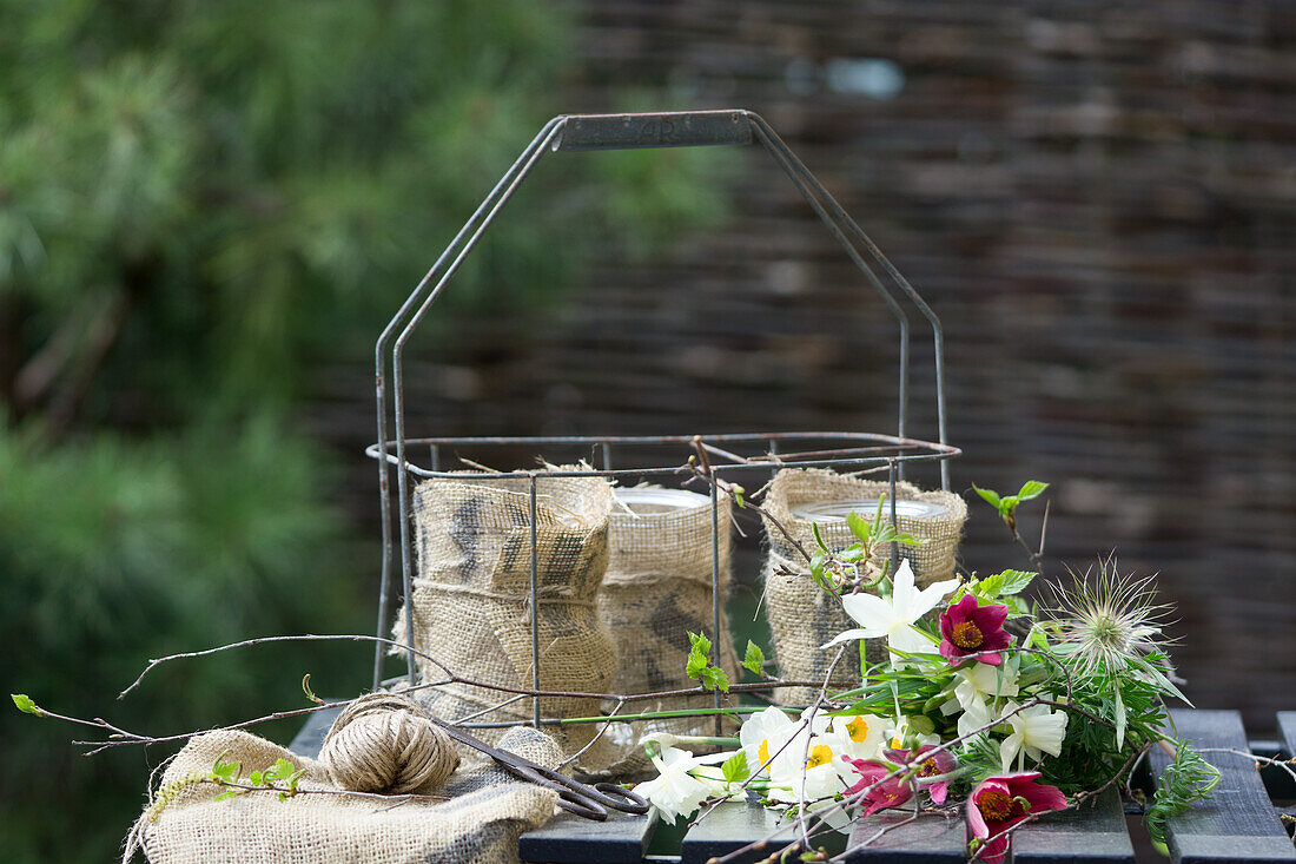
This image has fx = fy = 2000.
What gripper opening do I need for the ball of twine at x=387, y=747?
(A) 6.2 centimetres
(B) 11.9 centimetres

(A) 6.2 centimetres

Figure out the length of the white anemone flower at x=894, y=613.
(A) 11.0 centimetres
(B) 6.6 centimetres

(B) 6.6 centimetres

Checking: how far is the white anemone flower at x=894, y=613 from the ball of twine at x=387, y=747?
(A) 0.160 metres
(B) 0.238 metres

(B) 0.238 metres

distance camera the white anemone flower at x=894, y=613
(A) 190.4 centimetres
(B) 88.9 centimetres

(B) 88.9 centimetres

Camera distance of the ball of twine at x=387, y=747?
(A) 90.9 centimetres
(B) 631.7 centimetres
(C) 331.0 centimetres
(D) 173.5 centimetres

(A) 90.9 centimetres

